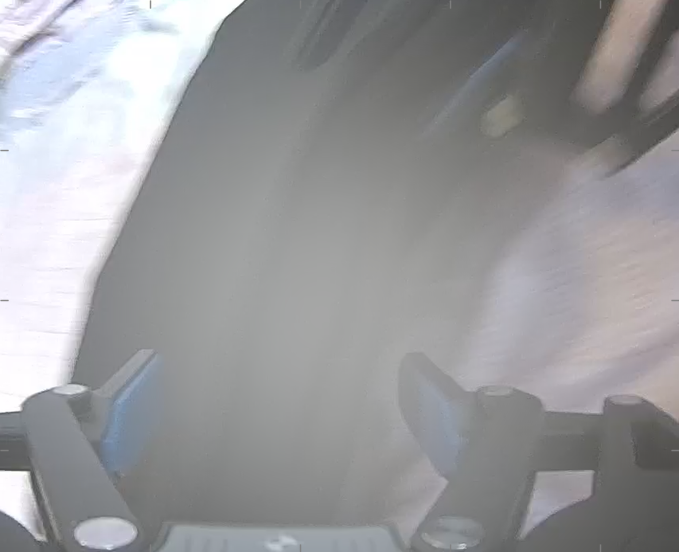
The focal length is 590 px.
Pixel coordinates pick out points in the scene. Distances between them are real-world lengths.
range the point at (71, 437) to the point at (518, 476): 3 in
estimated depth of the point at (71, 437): 3 in
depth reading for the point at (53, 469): 3 in
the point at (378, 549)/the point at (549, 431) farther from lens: The point at (549, 431)
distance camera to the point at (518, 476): 3 in
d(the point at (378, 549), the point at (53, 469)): 2 in
